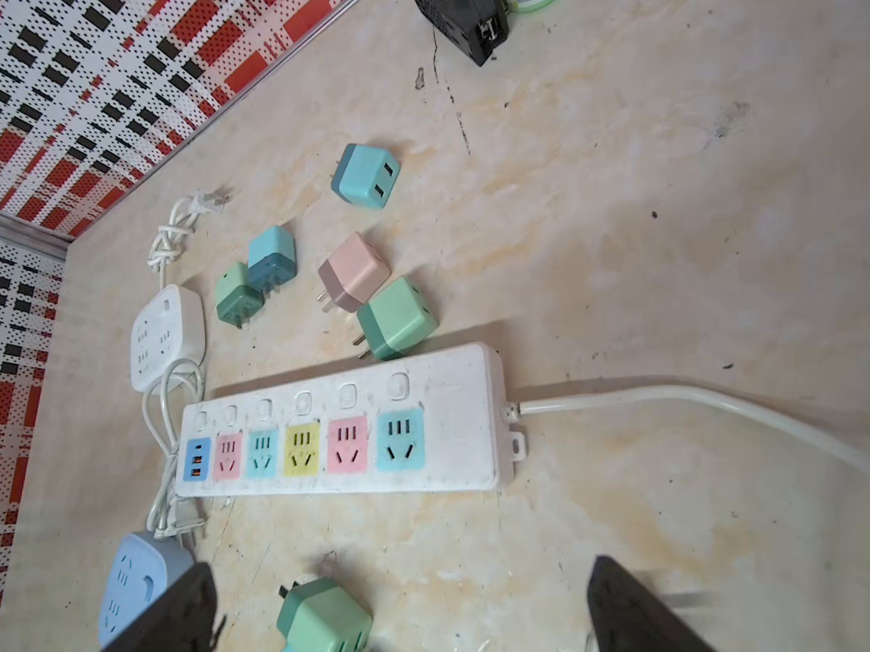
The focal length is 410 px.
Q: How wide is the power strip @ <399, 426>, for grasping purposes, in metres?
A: Roughly 0.078 metres.
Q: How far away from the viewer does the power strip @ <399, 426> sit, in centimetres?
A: Depth: 25.3 centimetres.
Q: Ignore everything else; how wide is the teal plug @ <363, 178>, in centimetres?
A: Approximately 5.0 centimetres.
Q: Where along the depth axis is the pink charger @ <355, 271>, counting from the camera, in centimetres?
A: That's 30.9 centimetres.
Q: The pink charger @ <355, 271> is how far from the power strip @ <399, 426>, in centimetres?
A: About 12.0 centimetres apart.
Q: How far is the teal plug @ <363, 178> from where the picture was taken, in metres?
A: Close to 0.328 metres.
